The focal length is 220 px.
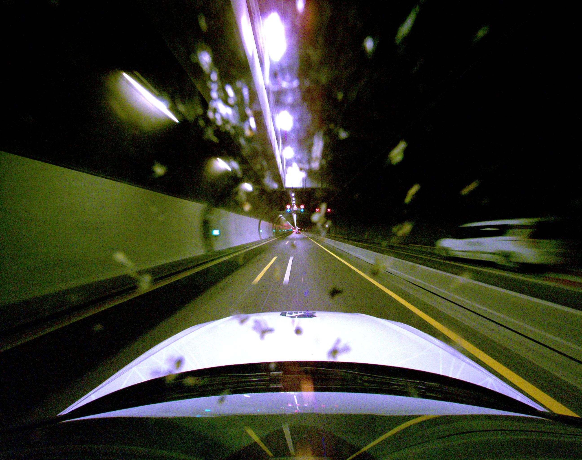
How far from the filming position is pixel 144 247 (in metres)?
8.44

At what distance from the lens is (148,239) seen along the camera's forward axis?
8729 millimetres

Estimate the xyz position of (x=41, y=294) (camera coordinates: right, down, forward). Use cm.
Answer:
(-562, 144, 483)

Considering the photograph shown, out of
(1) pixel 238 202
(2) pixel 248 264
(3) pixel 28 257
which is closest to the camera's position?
(3) pixel 28 257

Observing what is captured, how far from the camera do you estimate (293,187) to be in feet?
64.7

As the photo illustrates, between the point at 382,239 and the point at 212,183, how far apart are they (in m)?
21.9

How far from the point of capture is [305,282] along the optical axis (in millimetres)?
6329

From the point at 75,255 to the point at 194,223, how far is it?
273 inches

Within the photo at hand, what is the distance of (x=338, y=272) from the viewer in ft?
25.0

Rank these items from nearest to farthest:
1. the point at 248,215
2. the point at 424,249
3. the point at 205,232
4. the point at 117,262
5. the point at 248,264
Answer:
1. the point at 117,262
2. the point at 248,264
3. the point at 205,232
4. the point at 424,249
5. the point at 248,215

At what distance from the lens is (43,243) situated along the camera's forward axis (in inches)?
202

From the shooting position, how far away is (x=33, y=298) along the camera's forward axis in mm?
4602

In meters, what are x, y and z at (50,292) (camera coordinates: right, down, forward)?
(-5.63, 1.45, 5.01)

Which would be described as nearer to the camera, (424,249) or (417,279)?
(417,279)

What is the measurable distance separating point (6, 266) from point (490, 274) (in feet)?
40.8

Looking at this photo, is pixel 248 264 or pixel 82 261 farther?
pixel 248 264

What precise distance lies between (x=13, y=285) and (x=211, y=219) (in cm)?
1084

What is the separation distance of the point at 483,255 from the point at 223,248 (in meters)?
15.2

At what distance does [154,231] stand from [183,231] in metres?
2.34

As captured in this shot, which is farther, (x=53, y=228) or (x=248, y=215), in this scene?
(x=248, y=215)

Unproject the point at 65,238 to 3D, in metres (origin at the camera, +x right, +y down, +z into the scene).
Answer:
(-5.92, 0.25, 5.61)

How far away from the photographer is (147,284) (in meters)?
6.22

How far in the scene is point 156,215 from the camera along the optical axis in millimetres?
9230
